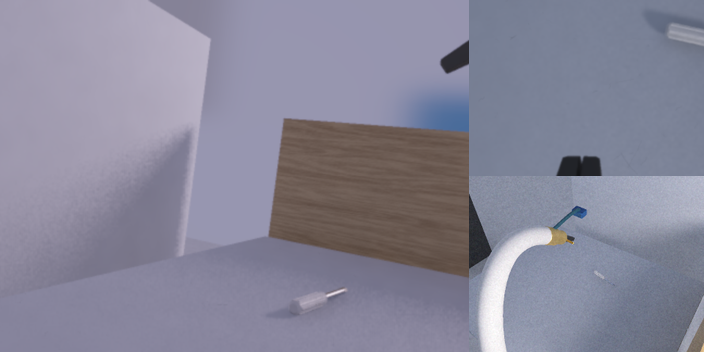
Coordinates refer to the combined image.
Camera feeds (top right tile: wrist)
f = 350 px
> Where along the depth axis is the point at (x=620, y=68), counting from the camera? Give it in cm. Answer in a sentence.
Looking through the camera, the point at (x=620, y=68) is about 42.3 cm away.
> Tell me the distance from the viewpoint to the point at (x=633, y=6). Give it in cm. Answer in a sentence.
The camera is separated from the point at (x=633, y=6) by 42.8 cm.
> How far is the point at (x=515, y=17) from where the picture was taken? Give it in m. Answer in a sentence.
The estimated depth of the point at (x=515, y=17) from the camera is 0.463 m.
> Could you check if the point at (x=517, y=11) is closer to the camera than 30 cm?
No.
